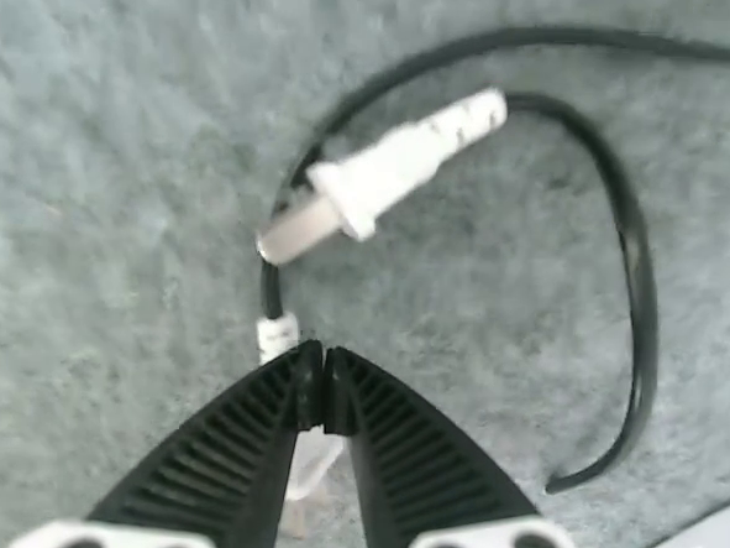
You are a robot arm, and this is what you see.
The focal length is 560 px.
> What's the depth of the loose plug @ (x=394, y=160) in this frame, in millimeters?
I'd say 106 mm.
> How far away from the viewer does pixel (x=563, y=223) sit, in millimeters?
Close to 125 mm.
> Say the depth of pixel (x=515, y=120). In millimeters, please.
Estimated at 116 mm.
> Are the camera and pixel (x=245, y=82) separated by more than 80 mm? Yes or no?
yes
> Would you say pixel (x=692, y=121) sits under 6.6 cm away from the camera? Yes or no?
no
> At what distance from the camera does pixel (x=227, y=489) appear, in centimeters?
Depth: 8.6 cm.
